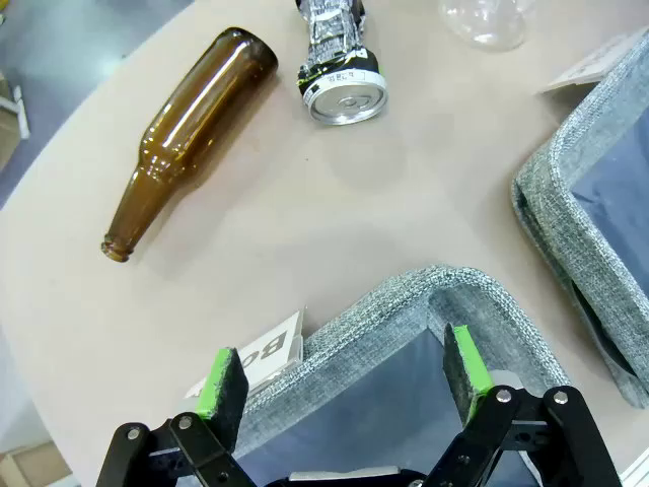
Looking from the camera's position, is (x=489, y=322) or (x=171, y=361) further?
(x=171, y=361)

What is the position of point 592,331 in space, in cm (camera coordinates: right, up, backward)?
(18.0, -5.5, -19.7)

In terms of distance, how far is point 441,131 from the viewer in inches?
9.81

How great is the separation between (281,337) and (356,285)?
64 millimetres

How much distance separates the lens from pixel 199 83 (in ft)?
0.761

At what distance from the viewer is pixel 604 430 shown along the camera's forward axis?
0.203 metres

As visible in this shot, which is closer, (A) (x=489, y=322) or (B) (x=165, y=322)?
(A) (x=489, y=322)

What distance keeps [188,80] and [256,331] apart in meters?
0.189

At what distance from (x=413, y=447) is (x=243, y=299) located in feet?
0.532

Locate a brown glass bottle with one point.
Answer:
(188,137)

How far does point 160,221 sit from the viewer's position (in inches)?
10.99

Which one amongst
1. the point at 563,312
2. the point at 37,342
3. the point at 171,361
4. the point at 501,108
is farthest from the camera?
the point at 37,342

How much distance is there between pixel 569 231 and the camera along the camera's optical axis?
16.2 cm

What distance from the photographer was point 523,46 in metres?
0.244

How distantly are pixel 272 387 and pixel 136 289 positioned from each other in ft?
0.572

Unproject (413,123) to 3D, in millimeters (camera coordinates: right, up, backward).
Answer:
(65, 92, -253)

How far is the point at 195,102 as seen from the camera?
233mm

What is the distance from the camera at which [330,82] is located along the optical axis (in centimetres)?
21.3
